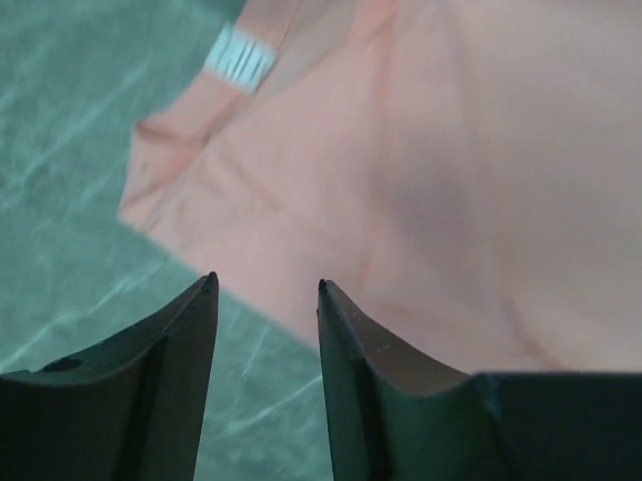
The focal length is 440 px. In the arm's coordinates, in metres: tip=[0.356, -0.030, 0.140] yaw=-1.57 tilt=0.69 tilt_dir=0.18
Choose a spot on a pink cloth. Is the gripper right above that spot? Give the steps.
Pink cloth: at (433, 154)
Where the gripper would land: (306, 224)
Offset right in the image ≈ 0.073 m
Offset up in the image ≈ 0.043 m
Image right, in the arm's axes = (cos(yaw), sin(yaw)) = (cos(-1.57), sin(-1.57)) = (0.001, -1.000)
Image up, in the arm's axes = (-sin(yaw), cos(yaw)) = (1.000, 0.001)
Move = offset right · image right + offset up · image up = 0.073 · (0.001, -1.000) + 0.043 · (1.000, 0.001) = (0.043, -0.073) m
Target = tip + move = (0.356, -0.030) + (0.043, -0.073) = (0.399, -0.103) m
Length of the move = √(0.043² + (-0.073)²) = 0.085 m
Lined up (within 0.02 m)? 0.085 ≥ 0.02, so no
